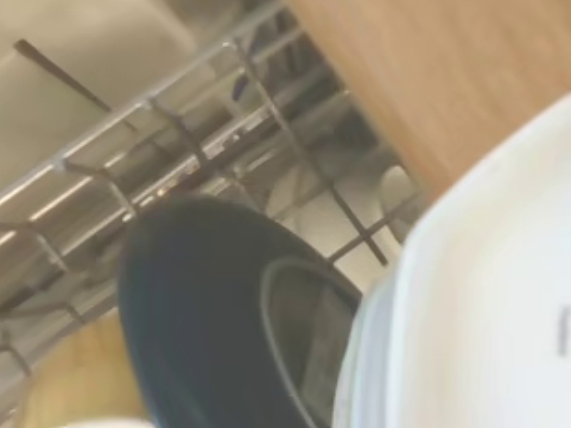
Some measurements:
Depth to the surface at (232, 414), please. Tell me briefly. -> 32.0 centimetres, roughly.
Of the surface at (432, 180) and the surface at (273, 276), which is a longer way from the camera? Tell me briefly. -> Probably the surface at (273, 276).
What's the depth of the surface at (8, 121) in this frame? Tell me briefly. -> Close to 52.6 centimetres.
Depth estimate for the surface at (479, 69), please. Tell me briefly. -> Depth: 20.9 centimetres.
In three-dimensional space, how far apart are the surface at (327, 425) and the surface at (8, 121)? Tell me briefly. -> About 25.7 centimetres apart.
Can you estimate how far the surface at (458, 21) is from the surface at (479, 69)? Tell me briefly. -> I'd say 1.0 centimetres.
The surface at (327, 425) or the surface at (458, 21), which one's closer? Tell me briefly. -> The surface at (458, 21) is the nearer one.
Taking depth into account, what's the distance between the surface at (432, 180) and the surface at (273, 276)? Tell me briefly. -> ~17.5 centimetres
